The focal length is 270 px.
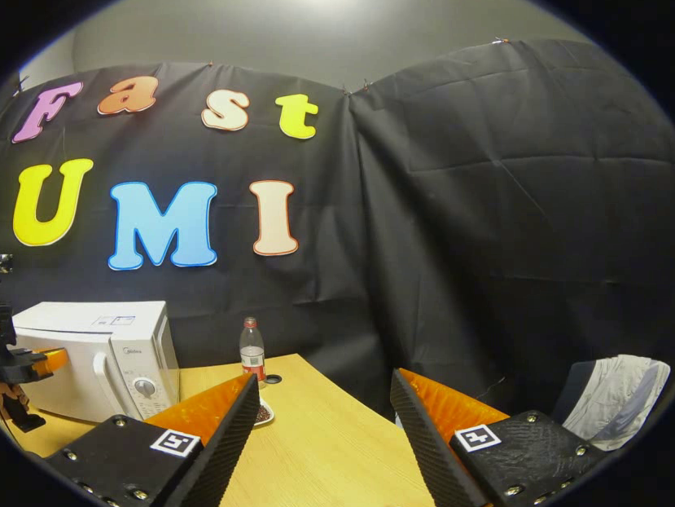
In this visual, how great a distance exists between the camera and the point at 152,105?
61.1 centimetres

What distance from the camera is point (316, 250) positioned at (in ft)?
3.25

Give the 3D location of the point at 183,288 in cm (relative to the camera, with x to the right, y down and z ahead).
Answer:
(-48.5, 12.3, 71.6)

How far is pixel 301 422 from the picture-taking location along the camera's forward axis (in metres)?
0.47

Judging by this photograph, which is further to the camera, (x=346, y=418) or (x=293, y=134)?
(x=293, y=134)

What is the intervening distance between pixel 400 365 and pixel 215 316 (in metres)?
0.68

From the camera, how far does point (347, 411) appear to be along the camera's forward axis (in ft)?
1.75

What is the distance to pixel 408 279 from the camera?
85.0 cm

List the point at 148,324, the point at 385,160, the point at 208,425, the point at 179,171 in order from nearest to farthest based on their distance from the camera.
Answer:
the point at 208,425, the point at 148,324, the point at 179,171, the point at 385,160

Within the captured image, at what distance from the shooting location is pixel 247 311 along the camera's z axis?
832 mm

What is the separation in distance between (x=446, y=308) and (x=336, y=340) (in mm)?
444

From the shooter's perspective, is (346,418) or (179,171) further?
(179,171)

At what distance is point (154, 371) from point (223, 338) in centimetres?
44.1

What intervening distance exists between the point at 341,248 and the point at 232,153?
22.56 inches

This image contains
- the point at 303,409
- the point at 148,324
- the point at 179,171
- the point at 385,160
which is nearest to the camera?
the point at 148,324

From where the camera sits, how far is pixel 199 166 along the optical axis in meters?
0.75

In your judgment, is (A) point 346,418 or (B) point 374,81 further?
(B) point 374,81

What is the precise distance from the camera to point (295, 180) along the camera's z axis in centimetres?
95.6

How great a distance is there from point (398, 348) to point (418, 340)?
0.09m

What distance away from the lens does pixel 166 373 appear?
411mm

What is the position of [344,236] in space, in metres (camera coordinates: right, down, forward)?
(0.029, -0.073, 1.007)

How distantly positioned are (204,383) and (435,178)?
3.252 ft

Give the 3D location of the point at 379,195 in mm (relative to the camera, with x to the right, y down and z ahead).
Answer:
(160, -248, 950)
